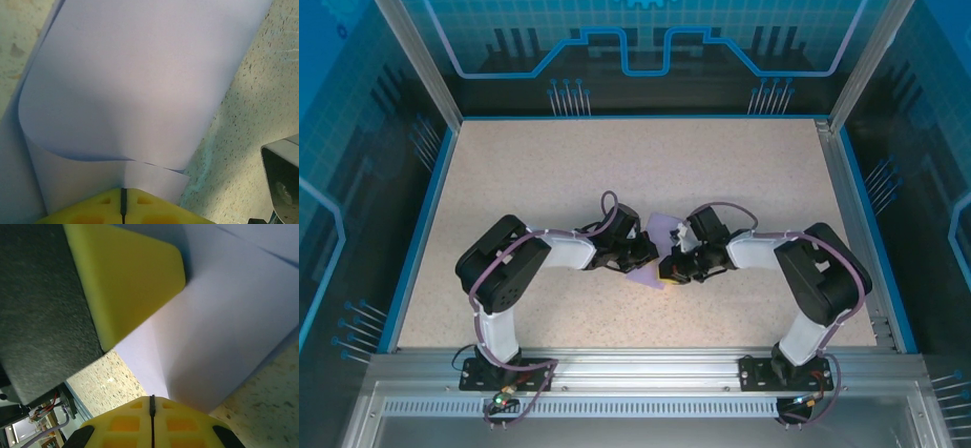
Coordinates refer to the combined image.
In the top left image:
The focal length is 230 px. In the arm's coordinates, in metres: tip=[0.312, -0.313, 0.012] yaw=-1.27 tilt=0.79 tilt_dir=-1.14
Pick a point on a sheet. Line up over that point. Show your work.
Sheet: pixel (150, 69)
Where the gripper would land: (118, 197)
Offset right in the picture ≈ 0.014 m
Offset up in the picture ≈ 0.051 m
Picture right, in the arm's axes = (cos(yaw), sin(yaw)) = (cos(-1.27), sin(-1.27)) = (0.296, -0.955)
Picture up, in the arm's axes = (-sin(yaw), cos(yaw)) = (0.955, 0.296)
Move = offset right * picture right + offset up * picture up = 0.014 * (0.296, -0.955) + 0.051 * (0.955, 0.296) = (0.053, 0.002) m
Goal = tip + move = (0.312, -0.313) + (0.053, 0.002) = (0.365, -0.311) m
Distance to move = sqrt(0.053^2 + 0.002^2) = 0.053 m
Lined up already (within 0.02 m)? 0.053 >= 0.02, so no
